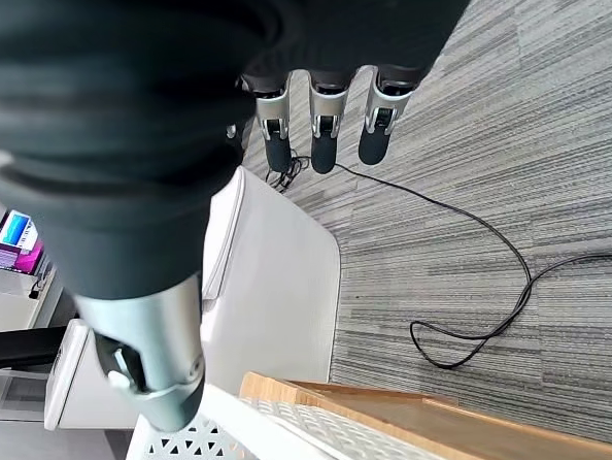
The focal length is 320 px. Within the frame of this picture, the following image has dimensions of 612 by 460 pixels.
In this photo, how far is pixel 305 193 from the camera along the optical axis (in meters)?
1.21

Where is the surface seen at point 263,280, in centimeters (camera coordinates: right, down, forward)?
(-9.1, 10.5, 67.4)

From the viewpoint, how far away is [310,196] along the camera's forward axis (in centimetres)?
116.4

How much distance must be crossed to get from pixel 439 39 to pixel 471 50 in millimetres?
889

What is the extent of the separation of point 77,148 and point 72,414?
1.940 ft

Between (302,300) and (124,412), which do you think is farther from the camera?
(302,300)

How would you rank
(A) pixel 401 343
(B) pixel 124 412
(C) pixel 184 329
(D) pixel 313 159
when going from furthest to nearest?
(A) pixel 401 343 > (B) pixel 124 412 > (D) pixel 313 159 > (C) pixel 184 329

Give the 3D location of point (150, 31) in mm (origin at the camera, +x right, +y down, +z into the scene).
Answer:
(-19, -25, 41)

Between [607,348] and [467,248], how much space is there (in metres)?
0.26

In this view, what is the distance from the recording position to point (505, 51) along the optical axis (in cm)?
73.4

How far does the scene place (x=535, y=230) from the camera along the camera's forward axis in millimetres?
571

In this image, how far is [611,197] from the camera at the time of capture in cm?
50.4

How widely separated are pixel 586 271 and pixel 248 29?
619mm

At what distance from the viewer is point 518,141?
0.64 metres

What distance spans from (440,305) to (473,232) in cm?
15.7

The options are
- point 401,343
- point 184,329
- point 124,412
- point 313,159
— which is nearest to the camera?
point 184,329

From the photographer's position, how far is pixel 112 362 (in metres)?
0.07

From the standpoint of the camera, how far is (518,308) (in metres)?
0.55

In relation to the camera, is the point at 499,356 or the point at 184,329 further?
the point at 499,356

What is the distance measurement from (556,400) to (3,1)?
25.49 inches

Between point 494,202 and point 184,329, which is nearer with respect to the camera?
point 184,329

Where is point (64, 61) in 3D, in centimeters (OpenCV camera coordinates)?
(-2.9, -2.0, 3.9)

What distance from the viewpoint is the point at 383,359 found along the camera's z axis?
28.04 inches
